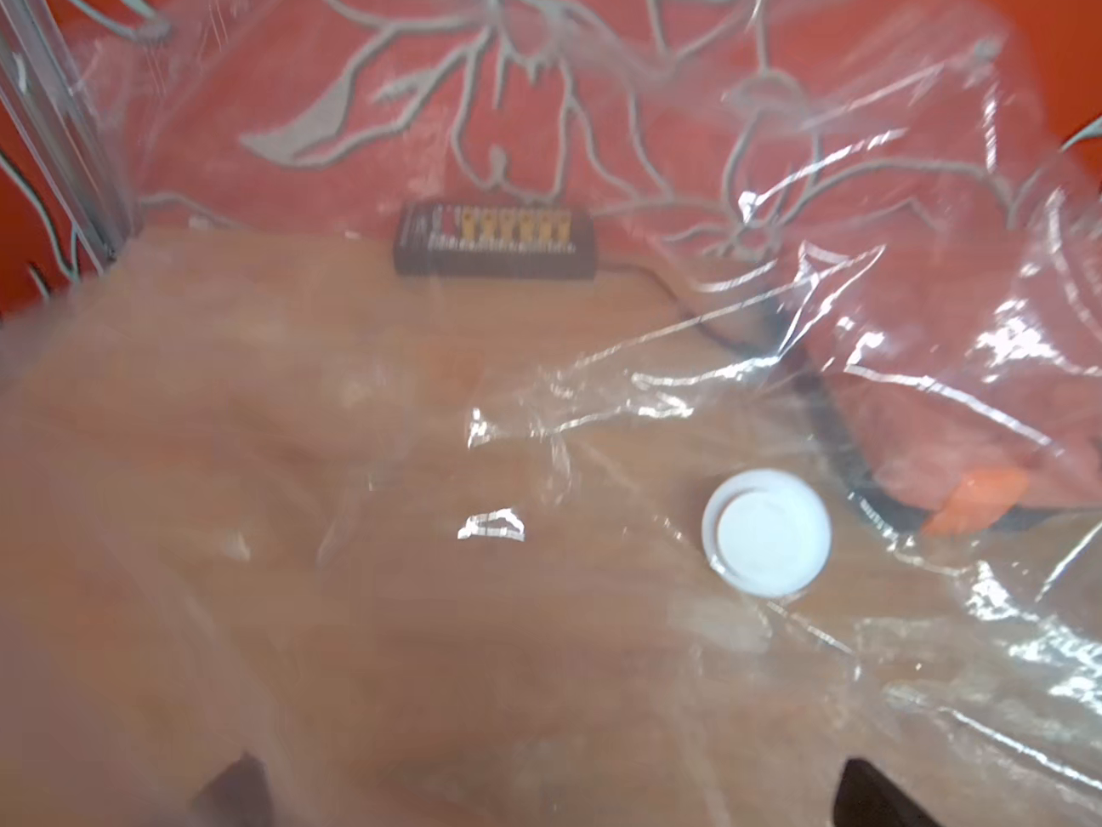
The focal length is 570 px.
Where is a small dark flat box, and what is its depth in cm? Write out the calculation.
Location: (490, 240)
Endpoints: (394, 237), (595, 243)
Size in pixels = sqrt((595 - 394)^2 + (243 - 237)^2) = 201 px
True size ≈ 14.4 cm
Depth = focal length * true size / size in pixels = 570 * 14.4 / 201 = 40.8 cm
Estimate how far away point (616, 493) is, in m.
0.29
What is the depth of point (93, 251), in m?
0.41
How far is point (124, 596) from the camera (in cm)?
25.1
